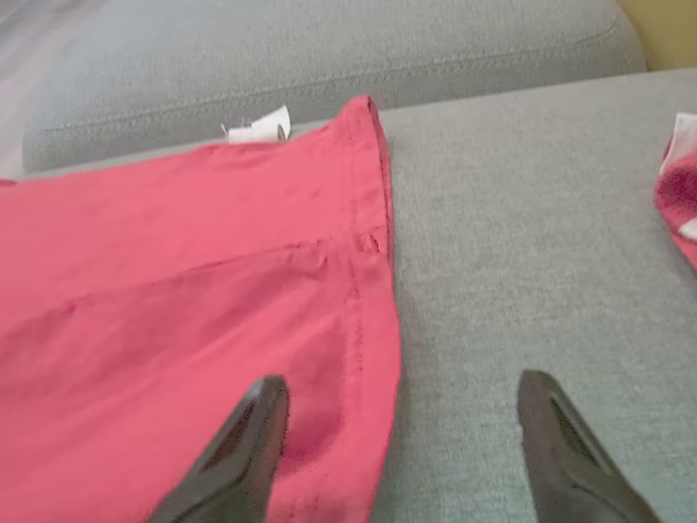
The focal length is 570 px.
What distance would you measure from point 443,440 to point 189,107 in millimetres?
407

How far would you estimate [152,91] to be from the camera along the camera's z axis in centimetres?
49.6

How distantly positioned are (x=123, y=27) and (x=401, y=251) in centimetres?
48.5

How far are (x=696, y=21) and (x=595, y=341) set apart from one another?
41.8 cm

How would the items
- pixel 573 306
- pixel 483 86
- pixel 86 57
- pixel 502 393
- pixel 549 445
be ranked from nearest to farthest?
pixel 549 445, pixel 502 393, pixel 573 306, pixel 483 86, pixel 86 57

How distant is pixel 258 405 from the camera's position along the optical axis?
96mm

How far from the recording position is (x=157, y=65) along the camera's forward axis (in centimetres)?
51.2

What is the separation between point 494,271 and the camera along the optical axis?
0.195 m

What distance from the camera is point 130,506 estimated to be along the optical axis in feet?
0.440

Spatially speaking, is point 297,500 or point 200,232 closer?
point 297,500

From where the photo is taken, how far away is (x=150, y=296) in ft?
0.608

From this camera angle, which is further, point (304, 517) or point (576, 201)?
point (576, 201)

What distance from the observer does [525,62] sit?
0.458 meters

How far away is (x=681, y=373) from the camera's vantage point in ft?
0.494

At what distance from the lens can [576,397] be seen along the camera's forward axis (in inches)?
5.89

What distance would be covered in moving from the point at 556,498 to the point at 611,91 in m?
0.287

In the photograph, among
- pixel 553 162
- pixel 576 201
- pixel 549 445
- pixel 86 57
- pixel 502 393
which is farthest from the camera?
pixel 86 57

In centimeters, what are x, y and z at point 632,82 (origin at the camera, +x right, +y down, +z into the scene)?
(15.8, -9.9, 32.0)

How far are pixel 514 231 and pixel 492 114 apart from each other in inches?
4.54

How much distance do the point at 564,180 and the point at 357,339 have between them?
0.126 metres

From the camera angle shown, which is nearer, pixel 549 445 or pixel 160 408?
pixel 549 445

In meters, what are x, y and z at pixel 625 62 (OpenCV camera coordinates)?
(0.225, -0.162, 0.471)

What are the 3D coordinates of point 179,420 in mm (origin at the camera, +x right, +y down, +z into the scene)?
(-46, 43, 153)
